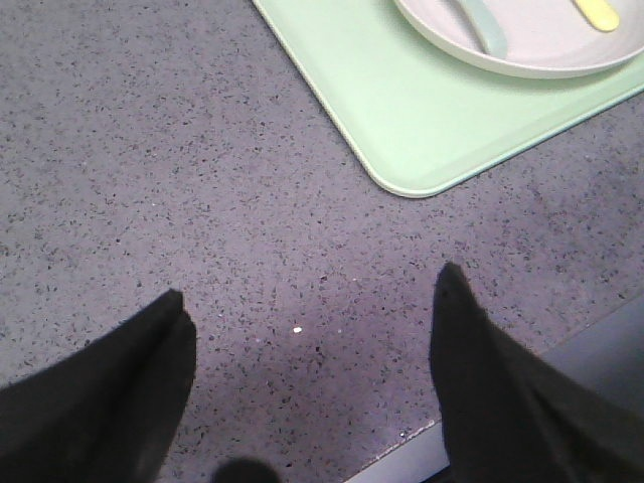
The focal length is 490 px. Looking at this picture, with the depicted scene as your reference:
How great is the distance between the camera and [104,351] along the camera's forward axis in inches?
3.27

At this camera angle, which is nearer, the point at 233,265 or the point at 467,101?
the point at 233,265

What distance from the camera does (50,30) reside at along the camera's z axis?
38.0cm

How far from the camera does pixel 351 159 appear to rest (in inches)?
13.19

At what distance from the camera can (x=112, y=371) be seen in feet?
0.26

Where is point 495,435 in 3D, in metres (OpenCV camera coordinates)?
(0.030, 0.037, 0.086)

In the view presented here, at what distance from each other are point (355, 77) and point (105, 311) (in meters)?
0.23

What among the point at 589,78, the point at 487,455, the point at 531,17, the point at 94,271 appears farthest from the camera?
the point at 531,17

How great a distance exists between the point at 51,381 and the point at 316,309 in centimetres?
21.9

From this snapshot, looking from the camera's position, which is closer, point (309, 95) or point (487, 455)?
point (487, 455)

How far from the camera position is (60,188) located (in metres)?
0.32

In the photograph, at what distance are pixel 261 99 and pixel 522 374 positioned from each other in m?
0.31

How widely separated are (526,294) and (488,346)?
0.22 metres

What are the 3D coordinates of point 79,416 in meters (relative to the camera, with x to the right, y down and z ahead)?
(-0.034, 0.028, 0.070)

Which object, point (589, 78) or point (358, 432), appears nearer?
point (358, 432)

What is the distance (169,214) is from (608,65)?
0.31 metres

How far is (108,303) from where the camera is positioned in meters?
0.29

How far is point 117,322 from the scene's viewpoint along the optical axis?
28.2 cm

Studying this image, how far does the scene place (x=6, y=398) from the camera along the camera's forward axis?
70mm

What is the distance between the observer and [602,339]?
0.28 meters

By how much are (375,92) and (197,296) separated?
0.19 meters

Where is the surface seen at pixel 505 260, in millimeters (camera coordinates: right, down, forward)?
(112, 25, 304)

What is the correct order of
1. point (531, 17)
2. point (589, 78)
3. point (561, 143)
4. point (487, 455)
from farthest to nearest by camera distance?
point (531, 17), point (589, 78), point (561, 143), point (487, 455)
